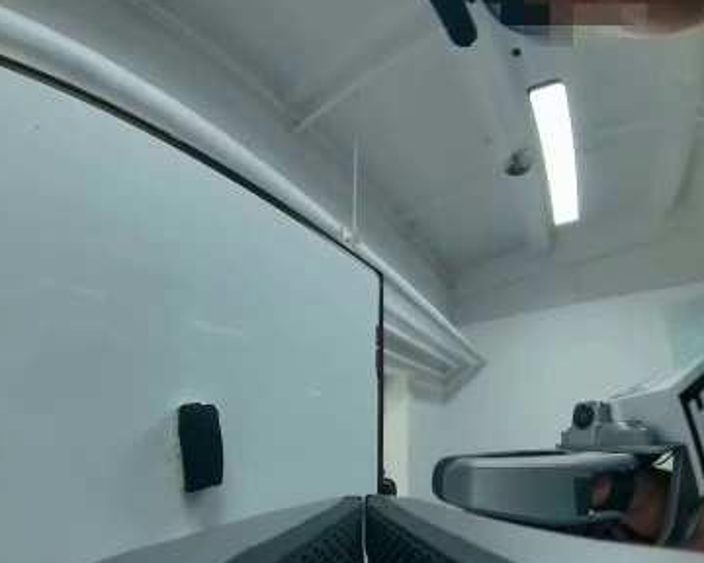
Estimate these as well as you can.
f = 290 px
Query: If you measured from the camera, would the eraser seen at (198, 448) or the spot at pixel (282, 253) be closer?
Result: eraser seen at (198, 448)
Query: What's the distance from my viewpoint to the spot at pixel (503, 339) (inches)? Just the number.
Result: 124.3
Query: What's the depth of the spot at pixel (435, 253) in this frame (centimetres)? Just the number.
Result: 368.5
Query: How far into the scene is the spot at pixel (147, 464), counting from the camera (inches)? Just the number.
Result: 11.3
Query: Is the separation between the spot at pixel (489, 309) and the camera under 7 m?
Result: yes
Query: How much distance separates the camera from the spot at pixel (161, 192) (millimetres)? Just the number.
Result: 449
